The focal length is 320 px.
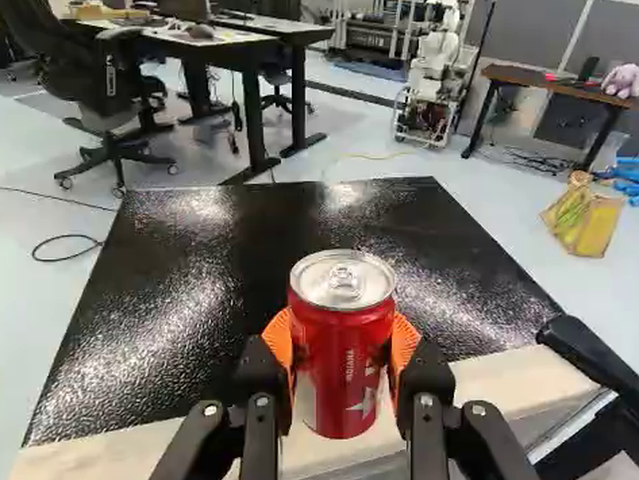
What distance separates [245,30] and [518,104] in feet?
7.42

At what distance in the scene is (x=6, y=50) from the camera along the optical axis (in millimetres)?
4185

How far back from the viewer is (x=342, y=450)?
0.20 meters

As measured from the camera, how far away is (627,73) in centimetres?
207.2

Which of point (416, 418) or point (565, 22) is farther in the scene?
point (565, 22)

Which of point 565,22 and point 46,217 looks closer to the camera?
point 46,217

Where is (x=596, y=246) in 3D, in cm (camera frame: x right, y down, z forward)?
(155.6, 3.5, 170.4)

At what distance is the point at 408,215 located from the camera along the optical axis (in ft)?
1.47

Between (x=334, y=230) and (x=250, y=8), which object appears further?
(x=250, y=8)

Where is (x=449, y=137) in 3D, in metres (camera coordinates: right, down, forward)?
(1.109, -0.871, 2.780)

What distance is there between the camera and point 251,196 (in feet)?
1.52

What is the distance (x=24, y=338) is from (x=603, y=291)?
2.50 m

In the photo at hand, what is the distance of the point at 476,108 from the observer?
285.8 cm

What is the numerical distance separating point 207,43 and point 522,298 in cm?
162.9

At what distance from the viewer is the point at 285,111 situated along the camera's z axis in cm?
317.7

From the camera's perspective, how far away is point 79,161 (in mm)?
2267

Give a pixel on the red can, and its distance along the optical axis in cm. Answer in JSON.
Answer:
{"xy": [343, 372], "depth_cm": 16.8}

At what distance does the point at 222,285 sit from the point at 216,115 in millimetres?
3189
